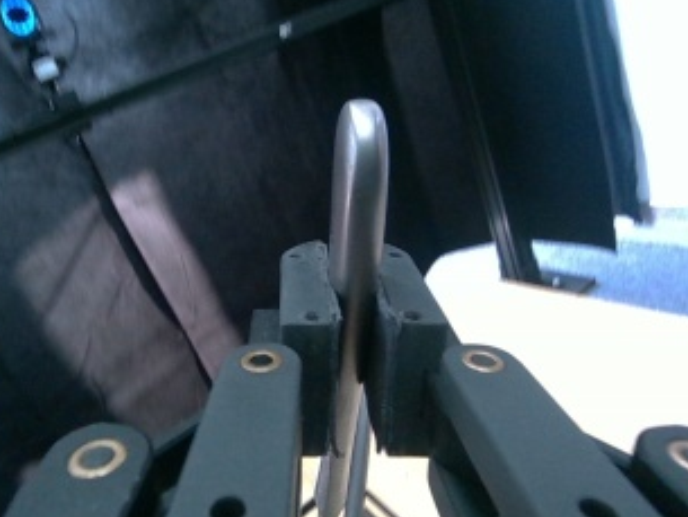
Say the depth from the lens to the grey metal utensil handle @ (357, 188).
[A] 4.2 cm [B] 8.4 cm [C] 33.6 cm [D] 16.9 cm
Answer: B
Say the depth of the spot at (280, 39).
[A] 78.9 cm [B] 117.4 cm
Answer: B
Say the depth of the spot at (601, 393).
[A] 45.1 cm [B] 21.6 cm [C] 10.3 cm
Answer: A
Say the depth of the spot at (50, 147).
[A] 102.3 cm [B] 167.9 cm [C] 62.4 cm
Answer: A
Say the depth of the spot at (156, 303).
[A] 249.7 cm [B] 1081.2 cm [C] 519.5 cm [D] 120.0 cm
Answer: D
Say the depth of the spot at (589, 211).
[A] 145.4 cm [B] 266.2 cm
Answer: A
